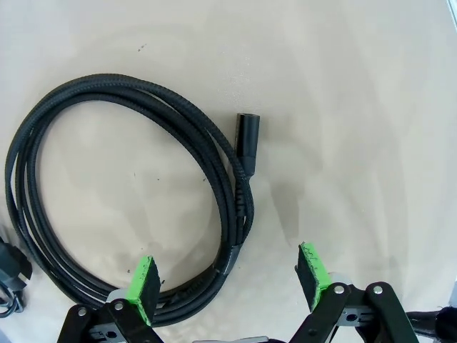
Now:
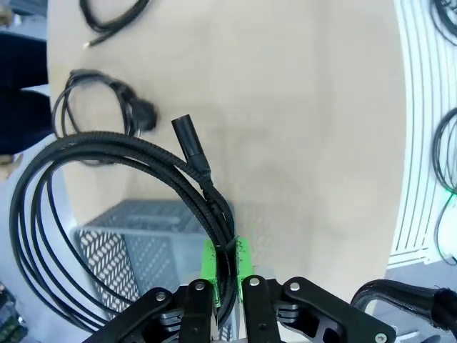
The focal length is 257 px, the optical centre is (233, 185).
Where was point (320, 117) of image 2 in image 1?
[327, 200]
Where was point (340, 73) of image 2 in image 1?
[354, 87]
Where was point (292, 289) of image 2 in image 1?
on the gripper
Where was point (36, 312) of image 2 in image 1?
out of view
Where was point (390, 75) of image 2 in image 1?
[444, 70]
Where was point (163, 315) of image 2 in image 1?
on the gripper
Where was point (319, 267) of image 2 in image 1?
out of view
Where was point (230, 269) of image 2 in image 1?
moved
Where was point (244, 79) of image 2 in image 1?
[135, 162]
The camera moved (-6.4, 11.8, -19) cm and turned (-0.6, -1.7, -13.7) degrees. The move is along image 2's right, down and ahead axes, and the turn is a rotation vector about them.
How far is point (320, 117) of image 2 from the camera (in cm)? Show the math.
Same point in image 1: (327, 200)
Lens distortion: too large to triangulate
Depth ≈ 34.4 cm
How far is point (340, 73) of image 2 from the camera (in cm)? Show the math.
Same point in image 1: (354, 87)
Lens distortion: too large to triangulate
Depth ≈ 32.1 cm
